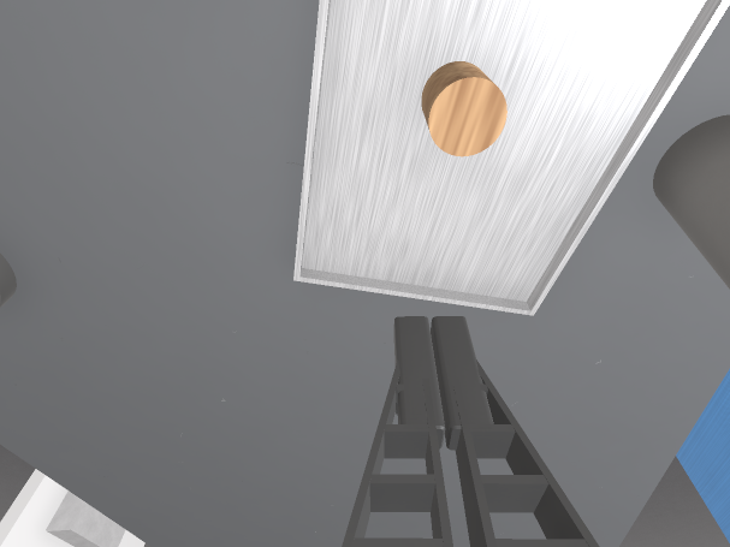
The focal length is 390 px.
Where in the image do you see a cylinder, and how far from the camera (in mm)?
[463, 108], 188 mm

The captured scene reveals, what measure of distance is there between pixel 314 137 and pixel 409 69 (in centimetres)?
6.4

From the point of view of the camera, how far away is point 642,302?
1.045 ft

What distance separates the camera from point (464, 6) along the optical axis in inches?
7.58

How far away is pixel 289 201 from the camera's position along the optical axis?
26.5 cm

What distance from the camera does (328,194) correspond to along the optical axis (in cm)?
25.8

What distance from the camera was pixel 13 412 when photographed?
1.416 ft

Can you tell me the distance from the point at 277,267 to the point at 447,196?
137 mm

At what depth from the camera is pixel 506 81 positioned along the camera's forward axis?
21.3 centimetres

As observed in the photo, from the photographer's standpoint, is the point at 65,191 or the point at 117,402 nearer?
the point at 65,191

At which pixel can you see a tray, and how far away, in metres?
[549, 150], 0.237 metres

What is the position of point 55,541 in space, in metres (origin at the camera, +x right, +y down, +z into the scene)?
(-1.287, 1.117, 1.671)

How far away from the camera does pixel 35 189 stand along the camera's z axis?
26.3cm

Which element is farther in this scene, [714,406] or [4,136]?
[714,406]

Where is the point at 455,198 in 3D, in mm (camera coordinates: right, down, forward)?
(60, -50, 259)

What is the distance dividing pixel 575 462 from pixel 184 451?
1.575 feet

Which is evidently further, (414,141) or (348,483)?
(348,483)

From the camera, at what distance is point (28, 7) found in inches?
7.84

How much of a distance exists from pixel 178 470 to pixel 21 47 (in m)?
0.484
